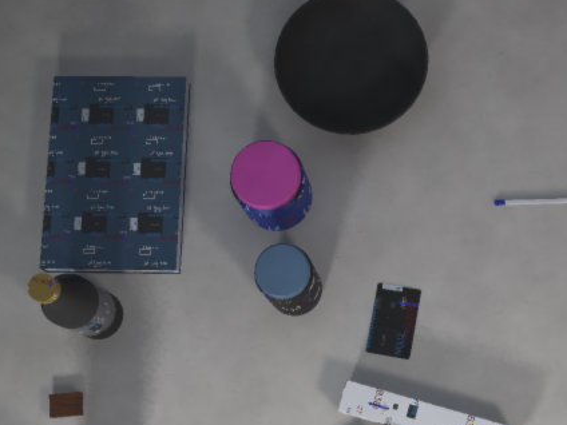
Need depth of the bowl at (351, 60) from the camera.
a) 3.31 meters
b) 1.57 meters
c) 6.94 meters
b) 1.57 meters

What's the depth to the box at (425, 418)?
a) 0.84 meters
b) 2.45 meters
c) 1.43 meters
c) 1.43 meters

Depth estimate for the jar at (288, 279), please.
a) 4.31 meters
b) 1.38 meters
c) 2.44 meters
d) 7.63 meters
b) 1.38 meters

